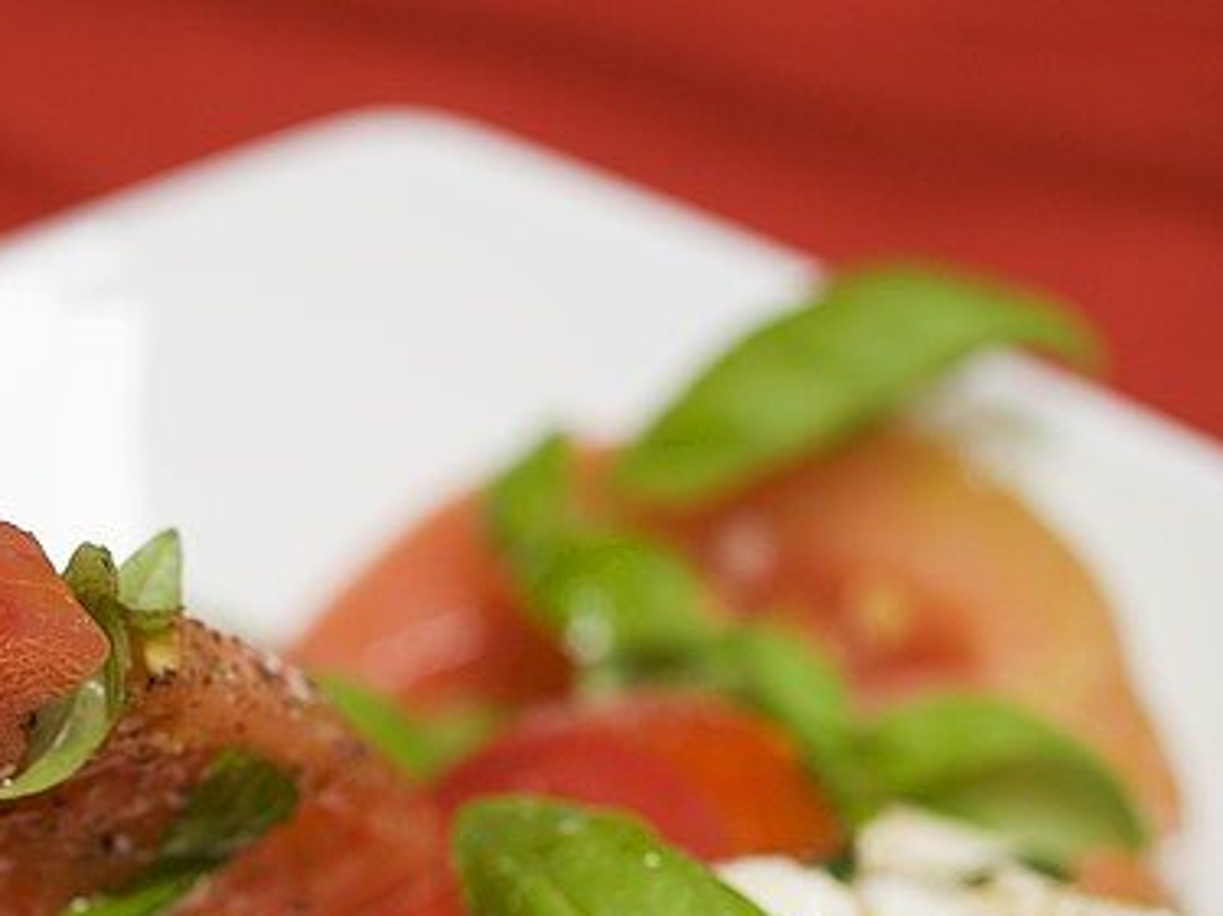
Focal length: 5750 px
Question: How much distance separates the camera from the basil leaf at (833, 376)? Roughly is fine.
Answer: Roughly 40 cm from the viewpoint.

